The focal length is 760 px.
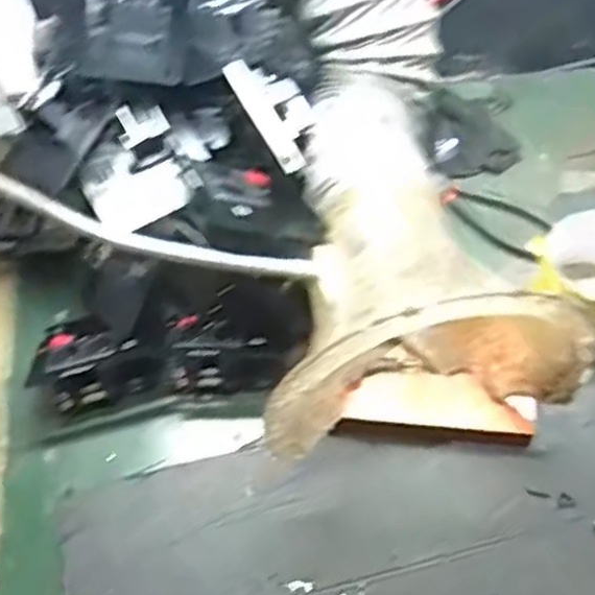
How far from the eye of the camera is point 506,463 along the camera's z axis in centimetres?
54.1

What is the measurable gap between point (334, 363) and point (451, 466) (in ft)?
0.569

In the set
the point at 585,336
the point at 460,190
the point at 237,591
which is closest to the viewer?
the point at 585,336

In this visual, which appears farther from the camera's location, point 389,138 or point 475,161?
point 475,161

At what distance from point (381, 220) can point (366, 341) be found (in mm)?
133

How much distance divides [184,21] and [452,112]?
268 mm

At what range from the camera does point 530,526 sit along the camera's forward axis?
20.31 inches

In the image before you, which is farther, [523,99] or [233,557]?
[523,99]

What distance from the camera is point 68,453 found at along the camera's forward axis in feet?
1.894

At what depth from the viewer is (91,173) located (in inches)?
22.40

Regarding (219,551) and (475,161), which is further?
(475,161)

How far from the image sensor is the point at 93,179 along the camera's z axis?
0.569 m

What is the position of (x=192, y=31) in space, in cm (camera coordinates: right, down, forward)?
(-7.5, -19.1, 55.7)

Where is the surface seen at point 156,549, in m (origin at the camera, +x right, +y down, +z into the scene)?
(-0.097, 0.173, 0.528)

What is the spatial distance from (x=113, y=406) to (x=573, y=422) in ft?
1.133

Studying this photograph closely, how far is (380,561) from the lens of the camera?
513 mm

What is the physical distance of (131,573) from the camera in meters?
0.520

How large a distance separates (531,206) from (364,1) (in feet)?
0.748

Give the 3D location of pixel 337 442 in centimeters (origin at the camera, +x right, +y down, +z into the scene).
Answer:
(3.0, 10.7, 56.0)

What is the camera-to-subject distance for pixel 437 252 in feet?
1.572

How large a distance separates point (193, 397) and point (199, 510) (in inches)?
3.42

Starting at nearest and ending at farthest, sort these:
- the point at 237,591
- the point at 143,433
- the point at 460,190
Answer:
the point at 237,591
the point at 143,433
the point at 460,190

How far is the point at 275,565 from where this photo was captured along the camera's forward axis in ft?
1.704
